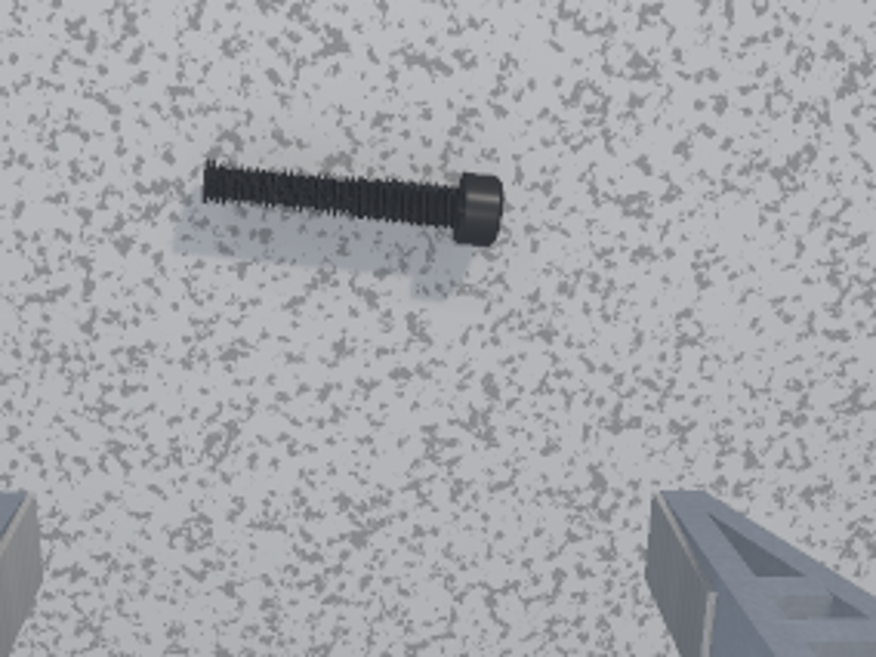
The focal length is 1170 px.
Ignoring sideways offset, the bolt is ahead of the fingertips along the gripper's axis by 12.0 cm.
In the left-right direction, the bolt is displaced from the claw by 0.6 cm to the right.
